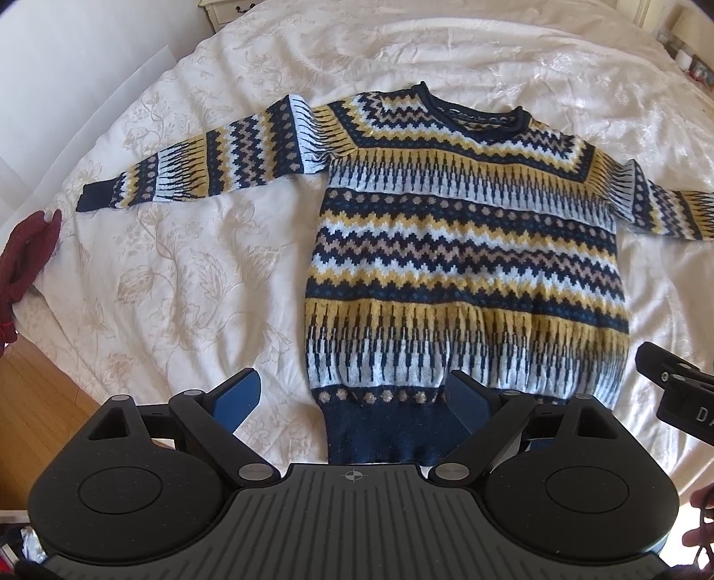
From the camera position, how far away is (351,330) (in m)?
0.321

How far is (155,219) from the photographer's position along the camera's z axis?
0.381 m

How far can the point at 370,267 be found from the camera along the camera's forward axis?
0.346 meters

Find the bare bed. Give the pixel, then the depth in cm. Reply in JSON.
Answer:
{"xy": [178, 277], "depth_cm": 35.2}

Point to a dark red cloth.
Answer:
[26, 263]

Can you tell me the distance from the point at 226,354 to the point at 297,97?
13.85 inches

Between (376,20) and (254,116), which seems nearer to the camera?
(254,116)

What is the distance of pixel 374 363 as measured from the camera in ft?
1.006

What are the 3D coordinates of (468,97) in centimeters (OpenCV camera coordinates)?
(19.0, -33.2, 45.4)

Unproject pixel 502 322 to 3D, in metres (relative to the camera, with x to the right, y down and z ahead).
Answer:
(0.152, 0.025, 0.316)

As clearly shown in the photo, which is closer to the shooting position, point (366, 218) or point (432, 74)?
point (366, 218)

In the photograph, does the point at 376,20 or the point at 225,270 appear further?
the point at 376,20

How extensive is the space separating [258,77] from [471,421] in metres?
0.659

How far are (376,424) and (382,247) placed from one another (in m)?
0.183

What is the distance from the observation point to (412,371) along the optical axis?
12.05 inches

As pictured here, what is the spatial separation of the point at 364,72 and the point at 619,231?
0.483 m

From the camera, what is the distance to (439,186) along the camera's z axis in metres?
0.384

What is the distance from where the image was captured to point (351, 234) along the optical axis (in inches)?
14.36

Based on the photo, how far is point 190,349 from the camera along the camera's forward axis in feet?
1.082
